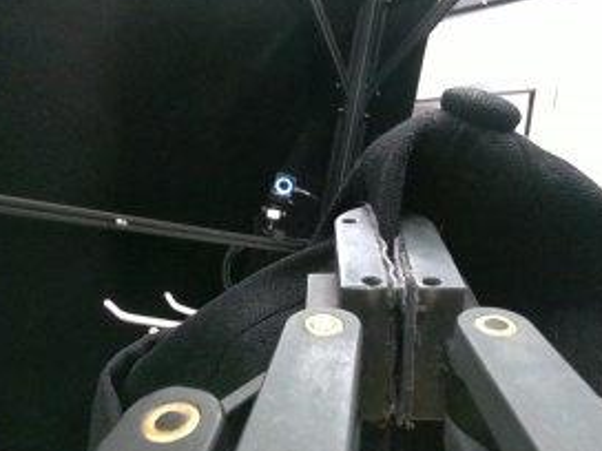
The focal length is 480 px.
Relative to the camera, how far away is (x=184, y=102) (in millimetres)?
1347

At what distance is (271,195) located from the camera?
1.553 metres

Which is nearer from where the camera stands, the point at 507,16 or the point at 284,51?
the point at 284,51

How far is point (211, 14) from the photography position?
1348 millimetres

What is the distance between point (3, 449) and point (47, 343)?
0.258 m

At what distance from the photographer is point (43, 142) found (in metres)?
1.146

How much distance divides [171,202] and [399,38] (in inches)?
35.46

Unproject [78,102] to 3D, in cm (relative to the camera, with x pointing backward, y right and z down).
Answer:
(-118.2, -52.7, -29.3)

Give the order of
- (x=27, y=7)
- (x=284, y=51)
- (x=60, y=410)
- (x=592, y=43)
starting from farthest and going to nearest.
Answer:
(x=592, y=43)
(x=284, y=51)
(x=60, y=410)
(x=27, y=7)

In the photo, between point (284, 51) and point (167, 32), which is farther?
point (284, 51)

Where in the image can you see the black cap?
[554, 242]

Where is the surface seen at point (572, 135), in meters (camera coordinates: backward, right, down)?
(-2.038, 1.206, -0.398)

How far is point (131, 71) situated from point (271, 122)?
442 millimetres

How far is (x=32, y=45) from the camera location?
3.638ft

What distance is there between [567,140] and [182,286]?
1.740 meters

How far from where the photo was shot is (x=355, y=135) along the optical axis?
1.630 m

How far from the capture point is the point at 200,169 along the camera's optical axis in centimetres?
140.5

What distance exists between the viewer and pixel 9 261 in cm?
114.3
